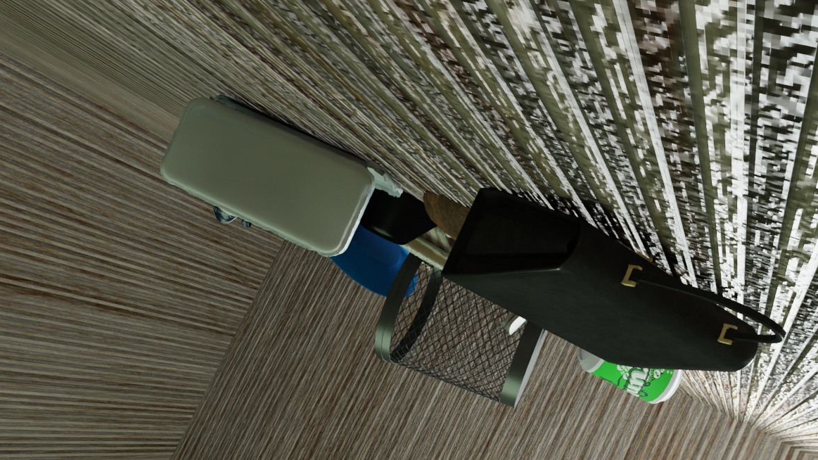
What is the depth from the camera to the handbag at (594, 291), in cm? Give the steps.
Edge pixels: (461, 223), (746, 365)
Physical size across the line of sight ≈ 20.7 cm
Apparent size = √((746 - 461)² + (365 - 223)²) = 318 px
Focal length ≈ 650 px
Distance = focal length × physical size / apparent size = 650 × 20.7 / 318 = 42.3 cm
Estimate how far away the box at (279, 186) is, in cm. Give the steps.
Edge pixels: (189, 102), (397, 195)
Physical size across the line of sight ≈ 22.7 cm
Apparent size = √((397 - 189)² + (195 - 102)²) = 228 px
Distance = focal length × physical size / apparent size = 650 × 22.7 / 228 = 64.7 cm
